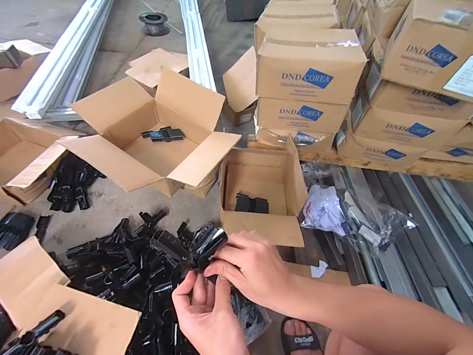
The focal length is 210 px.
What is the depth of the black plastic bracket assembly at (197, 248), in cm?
32.2
